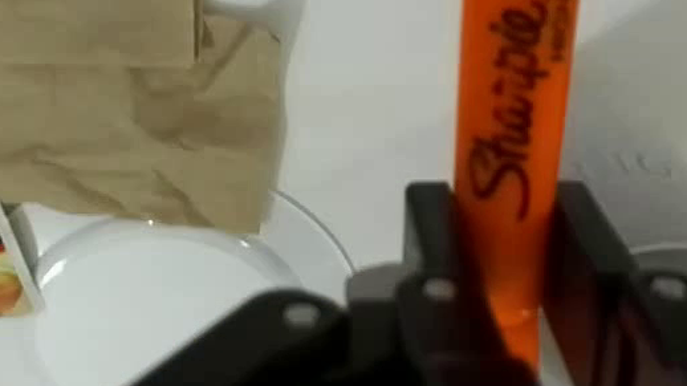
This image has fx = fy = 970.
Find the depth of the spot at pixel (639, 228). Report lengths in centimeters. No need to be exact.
33 centimeters
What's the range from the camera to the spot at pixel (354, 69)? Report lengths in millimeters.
408 millimeters
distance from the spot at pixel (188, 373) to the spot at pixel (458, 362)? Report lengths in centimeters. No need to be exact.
3 centimeters
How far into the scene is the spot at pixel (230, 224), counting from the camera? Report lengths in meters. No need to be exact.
0.45 meters
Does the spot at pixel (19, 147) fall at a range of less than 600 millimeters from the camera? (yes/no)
yes
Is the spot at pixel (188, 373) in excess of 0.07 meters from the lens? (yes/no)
yes
